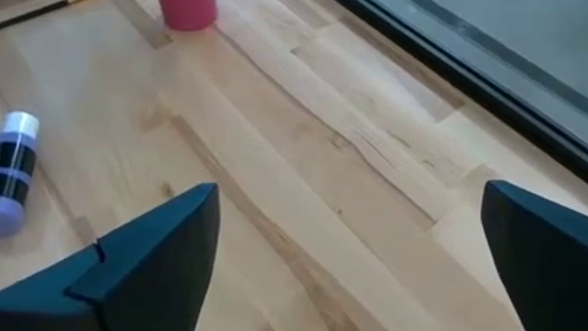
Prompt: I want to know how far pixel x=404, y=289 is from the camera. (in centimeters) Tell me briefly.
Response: Estimated at 33.4 centimeters.

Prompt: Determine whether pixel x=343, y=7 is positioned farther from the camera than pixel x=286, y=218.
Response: Yes

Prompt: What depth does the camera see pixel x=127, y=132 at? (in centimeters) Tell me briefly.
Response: Estimated at 42.2 centimeters.

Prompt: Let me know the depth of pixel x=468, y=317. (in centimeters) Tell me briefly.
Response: About 32.2 centimeters from the camera.

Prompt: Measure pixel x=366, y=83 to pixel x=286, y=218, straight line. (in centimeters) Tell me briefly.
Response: It comes to 16.6 centimeters.

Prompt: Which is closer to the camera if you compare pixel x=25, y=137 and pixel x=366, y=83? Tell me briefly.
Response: That's pixel x=25, y=137.

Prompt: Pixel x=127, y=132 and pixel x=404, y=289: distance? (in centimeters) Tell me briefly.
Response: Just about 26.7 centimeters.

